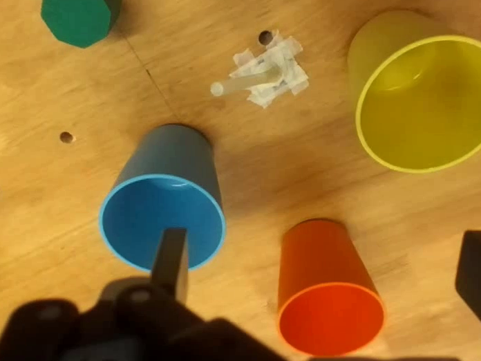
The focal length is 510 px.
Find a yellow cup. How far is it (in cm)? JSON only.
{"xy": [428, 75], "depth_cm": 33.0}
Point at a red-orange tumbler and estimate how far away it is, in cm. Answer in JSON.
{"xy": [329, 324], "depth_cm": 38.4}
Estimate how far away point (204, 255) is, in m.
0.325
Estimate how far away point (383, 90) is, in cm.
34.1
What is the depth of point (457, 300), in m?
0.460
